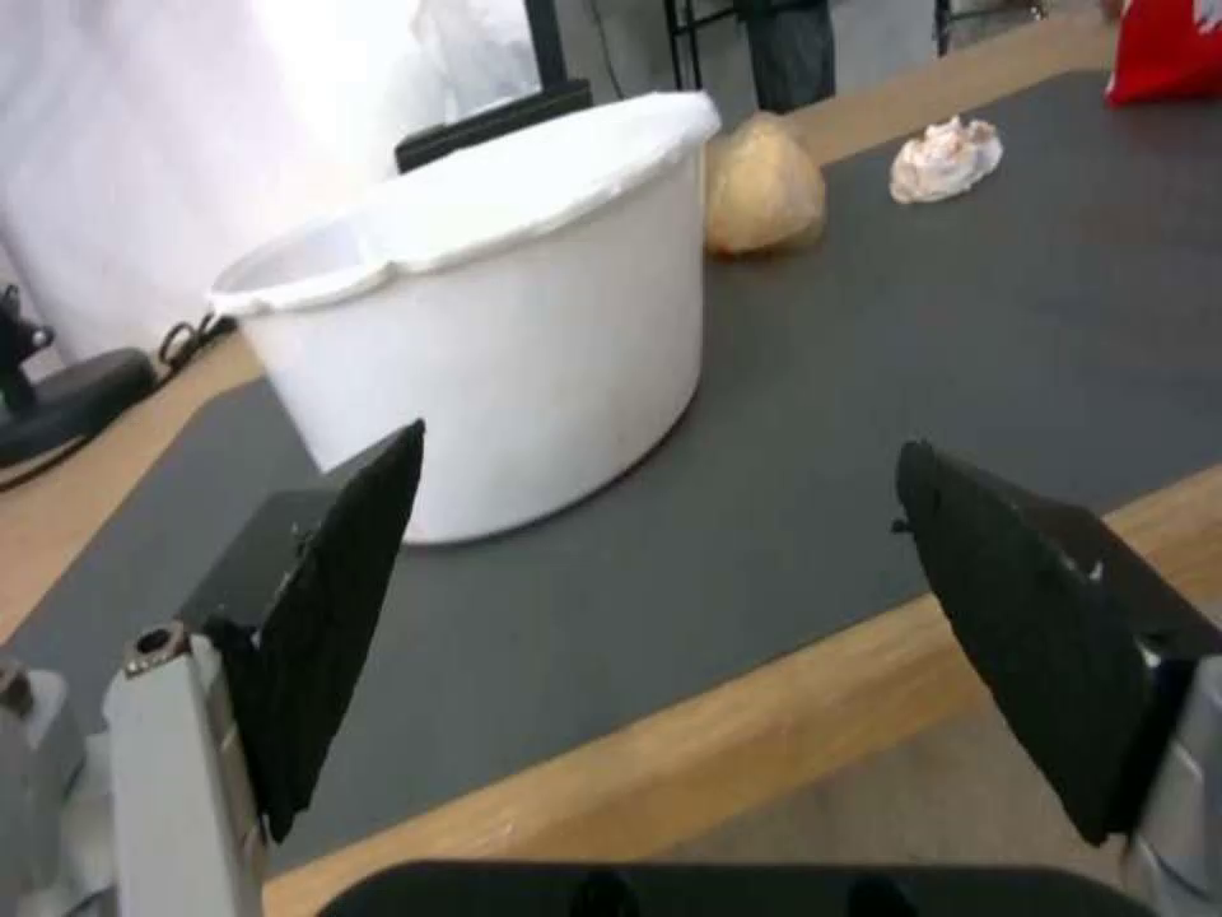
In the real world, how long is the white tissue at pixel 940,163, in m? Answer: 0.070
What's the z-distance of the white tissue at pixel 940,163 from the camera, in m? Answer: 0.382
